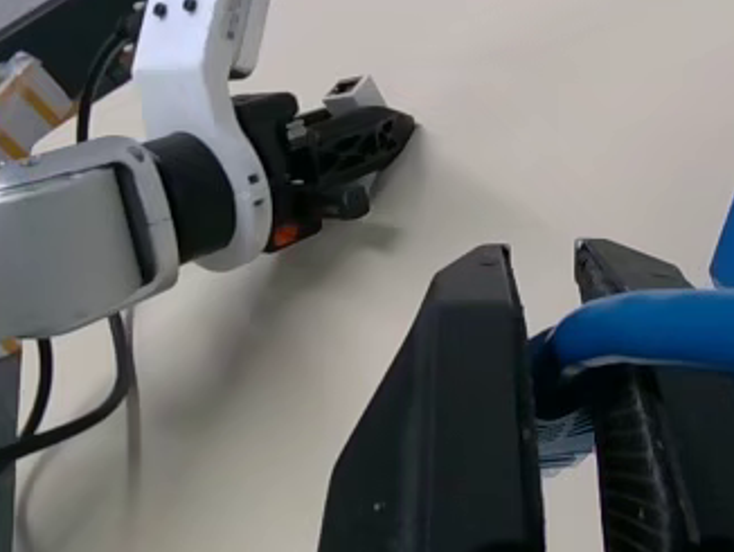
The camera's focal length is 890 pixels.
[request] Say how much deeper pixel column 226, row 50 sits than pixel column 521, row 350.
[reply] 0.256 m.
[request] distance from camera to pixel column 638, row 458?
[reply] 0.067 m.
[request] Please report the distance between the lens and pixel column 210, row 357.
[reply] 0.362 m.
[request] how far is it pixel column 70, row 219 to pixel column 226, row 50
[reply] 0.087 m.
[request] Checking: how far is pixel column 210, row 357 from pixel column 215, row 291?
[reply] 0.042 m.
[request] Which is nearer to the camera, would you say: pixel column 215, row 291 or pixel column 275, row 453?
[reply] Pixel column 275, row 453.
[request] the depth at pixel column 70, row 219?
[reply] 0.288 m.
